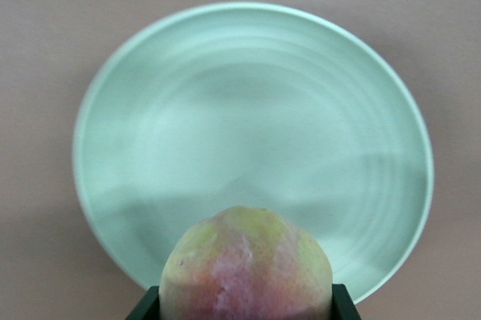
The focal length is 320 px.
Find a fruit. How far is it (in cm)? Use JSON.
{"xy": [246, 282], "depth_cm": 11.9}
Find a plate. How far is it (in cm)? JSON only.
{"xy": [255, 104], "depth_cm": 20.2}
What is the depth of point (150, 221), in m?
0.237
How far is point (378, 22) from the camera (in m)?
0.179
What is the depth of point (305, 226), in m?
0.233
